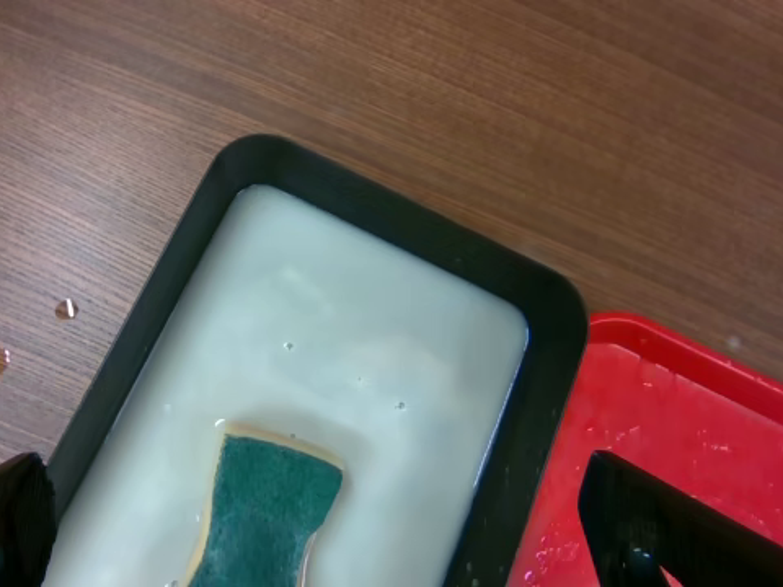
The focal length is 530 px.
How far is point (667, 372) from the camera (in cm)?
28.1
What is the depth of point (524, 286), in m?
0.260
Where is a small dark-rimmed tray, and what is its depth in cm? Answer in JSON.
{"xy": [263, 160], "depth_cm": 25.4}
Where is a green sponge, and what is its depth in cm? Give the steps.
Location: (278, 480)
Endpoints: (211, 505), (313, 532)
Apparent size = sqrt((313 - 211)**2 + (532 - 505)**2) = 106 px
Actual size ~ 4.9 cm
Depth = focal length * actual size / apparent size = 530 * 4.9 / 106 = 24.5 cm
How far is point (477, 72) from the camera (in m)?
0.310
